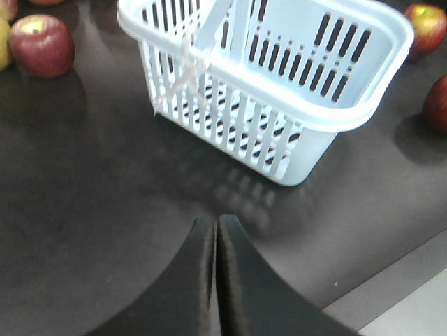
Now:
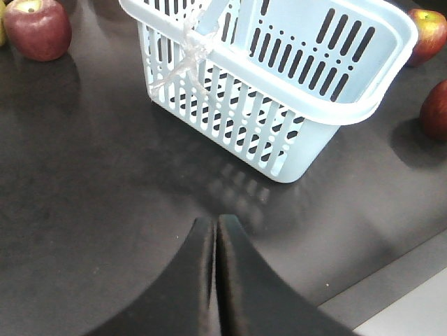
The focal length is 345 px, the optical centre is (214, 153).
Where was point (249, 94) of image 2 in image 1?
[250, 100]
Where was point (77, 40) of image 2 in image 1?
[81, 55]
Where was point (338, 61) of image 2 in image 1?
[337, 63]
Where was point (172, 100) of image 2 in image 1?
[175, 109]
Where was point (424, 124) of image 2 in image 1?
[426, 120]
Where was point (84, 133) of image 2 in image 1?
[92, 146]
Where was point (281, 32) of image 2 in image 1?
[279, 37]
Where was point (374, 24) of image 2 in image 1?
[370, 26]
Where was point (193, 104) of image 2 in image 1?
[195, 113]
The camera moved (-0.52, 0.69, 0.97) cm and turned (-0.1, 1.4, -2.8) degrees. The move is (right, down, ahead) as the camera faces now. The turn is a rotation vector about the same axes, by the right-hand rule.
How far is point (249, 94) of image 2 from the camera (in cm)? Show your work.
Same point in image 1: (250, 100)
Lens distortion: small
With the camera's turn undone = (250, 100) rotated by (0.1, -1.4, 2.8) degrees = (244, 101)
Parallax in y = 101 - 94 = 7 px, too small to triangulate
Depth ≈ 35.3 cm
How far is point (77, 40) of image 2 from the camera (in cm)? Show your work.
Same point in image 1: (81, 55)
Lens distortion: small
With the camera's turn undone = (81, 55) rotated by (0.1, -1.4, 2.8) degrees = (76, 47)
Parallax in y = 47 - 40 = 7 px, too small to triangulate
Depth ≈ 51.2 cm
